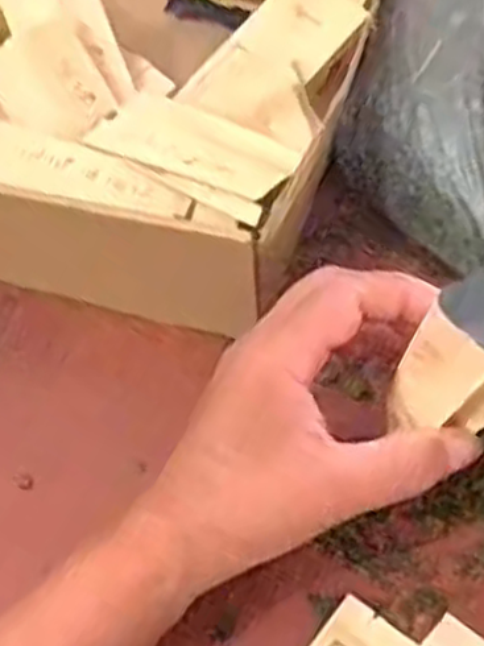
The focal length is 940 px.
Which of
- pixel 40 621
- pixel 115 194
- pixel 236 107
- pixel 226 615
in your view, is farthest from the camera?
pixel 236 107

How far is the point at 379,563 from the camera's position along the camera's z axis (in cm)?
40.0

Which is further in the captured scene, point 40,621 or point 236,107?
point 236,107

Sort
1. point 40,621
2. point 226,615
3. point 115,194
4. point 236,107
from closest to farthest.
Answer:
point 40,621, point 226,615, point 115,194, point 236,107

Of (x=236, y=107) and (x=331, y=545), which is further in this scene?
(x=236, y=107)

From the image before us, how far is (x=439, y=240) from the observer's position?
1.485 ft

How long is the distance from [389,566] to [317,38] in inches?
11.17

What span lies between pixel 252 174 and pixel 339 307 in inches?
5.43

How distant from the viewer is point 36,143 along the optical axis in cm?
45.9

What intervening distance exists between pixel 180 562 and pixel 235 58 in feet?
0.98

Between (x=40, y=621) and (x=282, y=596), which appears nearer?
(x=40, y=621)

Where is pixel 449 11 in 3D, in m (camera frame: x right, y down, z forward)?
(0.097, -0.147, 0.459)

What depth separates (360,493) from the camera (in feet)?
1.09

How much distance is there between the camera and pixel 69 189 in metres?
0.45

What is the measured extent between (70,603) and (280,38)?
0.33m

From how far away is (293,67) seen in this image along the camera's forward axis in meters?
0.51

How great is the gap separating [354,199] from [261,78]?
0.287 feet

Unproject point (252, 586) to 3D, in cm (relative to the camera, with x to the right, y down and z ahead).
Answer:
(0.5, 11.2, 39.4)

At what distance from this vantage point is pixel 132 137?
469 millimetres

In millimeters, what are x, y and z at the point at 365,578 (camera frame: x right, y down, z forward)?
(53, 108, 396)

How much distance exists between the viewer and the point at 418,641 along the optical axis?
38.2 cm

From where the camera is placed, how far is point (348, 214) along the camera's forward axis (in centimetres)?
48.4

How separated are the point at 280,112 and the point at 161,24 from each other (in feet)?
0.37
